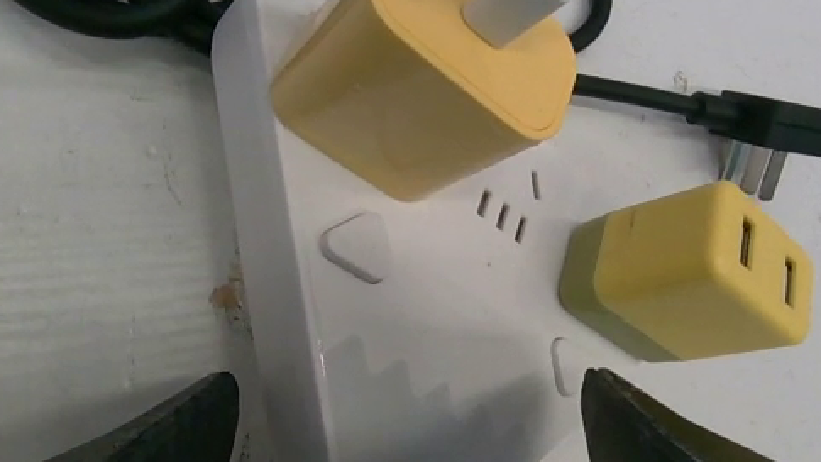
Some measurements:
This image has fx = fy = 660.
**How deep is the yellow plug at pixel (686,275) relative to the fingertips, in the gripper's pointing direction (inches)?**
approximately 0.4 in

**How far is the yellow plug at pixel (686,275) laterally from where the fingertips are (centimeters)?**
5.8 cm to the right

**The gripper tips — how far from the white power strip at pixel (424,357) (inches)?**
approximately 0.5 in

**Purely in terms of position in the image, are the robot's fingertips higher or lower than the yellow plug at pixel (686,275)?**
lower

